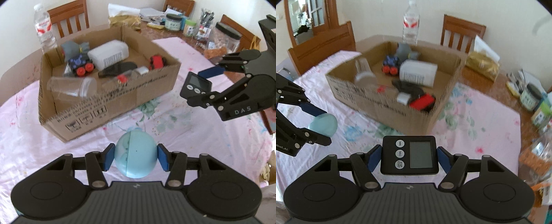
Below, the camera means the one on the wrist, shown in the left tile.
Distance (the cardboard box at pixel x=120, y=101, the timer at pixel x=195, y=85):
12.9 cm.
Distance (the white bottle at pixel x=108, y=54, the point at x=38, y=64):
32.0 cm.
Distance (the pink floral tablecloth at pixel x=172, y=124, the light blue egg-shaped shell at pixel x=136, y=153):
12.3 cm.
Distance (the point at x=162, y=59, the point at x=153, y=129):
14.0 cm.
Distance (the point at x=67, y=16, the point at x=210, y=34):
108.7 cm.
